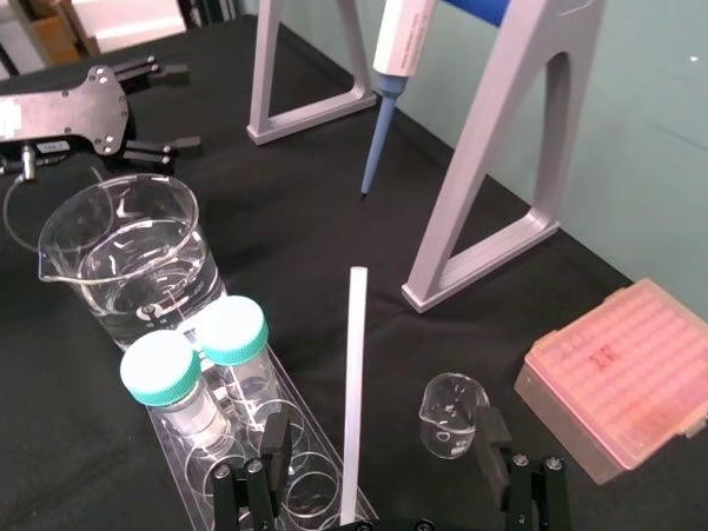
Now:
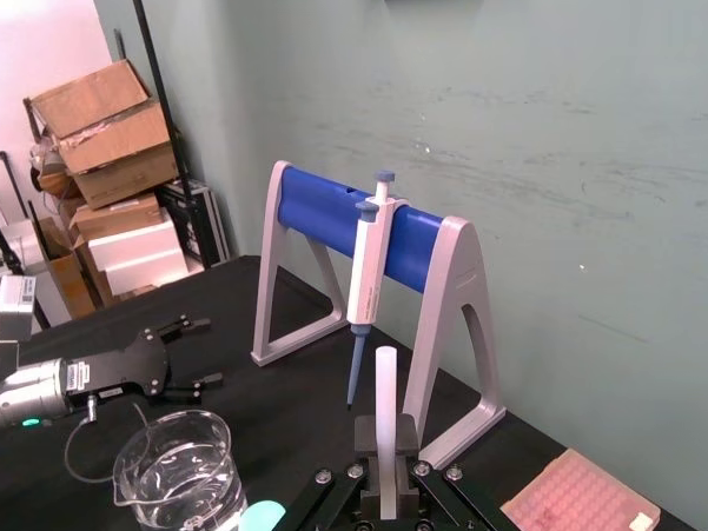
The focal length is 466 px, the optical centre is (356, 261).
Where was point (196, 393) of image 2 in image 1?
[165, 159]
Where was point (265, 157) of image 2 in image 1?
out of view
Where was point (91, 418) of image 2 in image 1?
[27, 175]
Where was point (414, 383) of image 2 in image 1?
[458, 169]
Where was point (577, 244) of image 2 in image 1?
[701, 22]
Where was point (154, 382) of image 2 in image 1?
[109, 138]
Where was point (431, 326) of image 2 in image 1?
[504, 79]
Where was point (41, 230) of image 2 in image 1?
out of view
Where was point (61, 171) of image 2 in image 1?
out of view
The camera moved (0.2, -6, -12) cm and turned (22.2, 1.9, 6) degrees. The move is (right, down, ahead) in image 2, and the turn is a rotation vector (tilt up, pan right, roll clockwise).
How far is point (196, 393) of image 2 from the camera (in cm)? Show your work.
Match in image 1: (165, 159)
Lens distortion: small
With the camera's turn undone = (165, 159) rotated by (-22.2, -1.9, -6) degrees = (146, 363)
Disparity in x = 146 - 196 = -50 px
Pixels from centre = 146 - 356 = -210 px
Depth = (focal length × move right - pixels from centre × move ahead) / disparity = (466 × 0.2 - (-210) × (-12)) / (-50) = (93.2 - 2520) / (-50) = -2426.8 / (-50) = 48.5 cm
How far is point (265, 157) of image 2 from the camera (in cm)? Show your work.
Match in image 1: out of view, so can't triangulate
Depth by eye ≈ 135.9 cm
